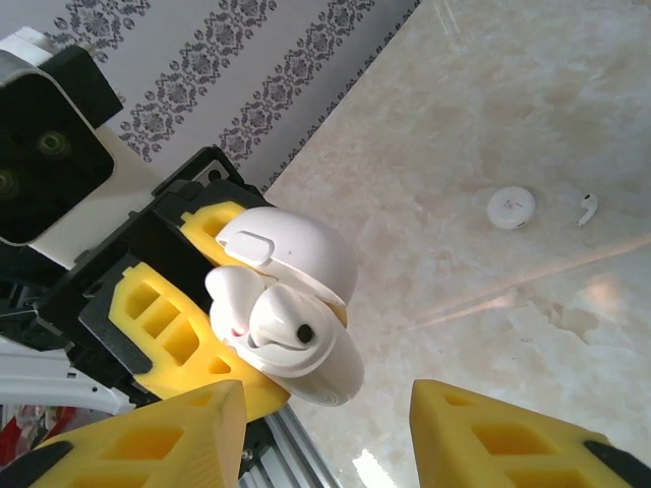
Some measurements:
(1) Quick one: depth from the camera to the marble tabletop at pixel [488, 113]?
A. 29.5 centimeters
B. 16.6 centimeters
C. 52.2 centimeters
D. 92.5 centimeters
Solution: C. 52.2 centimeters
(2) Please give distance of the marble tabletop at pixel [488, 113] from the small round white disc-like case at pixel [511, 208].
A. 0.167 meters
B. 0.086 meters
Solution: A. 0.167 meters
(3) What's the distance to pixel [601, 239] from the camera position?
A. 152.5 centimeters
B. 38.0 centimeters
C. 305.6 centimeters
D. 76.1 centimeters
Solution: B. 38.0 centimeters
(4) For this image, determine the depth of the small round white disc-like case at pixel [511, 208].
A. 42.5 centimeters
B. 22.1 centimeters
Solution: A. 42.5 centimeters
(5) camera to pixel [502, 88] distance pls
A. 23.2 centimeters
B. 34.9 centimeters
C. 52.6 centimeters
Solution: C. 52.6 centimeters
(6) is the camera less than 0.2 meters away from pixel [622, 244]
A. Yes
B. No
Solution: B. No
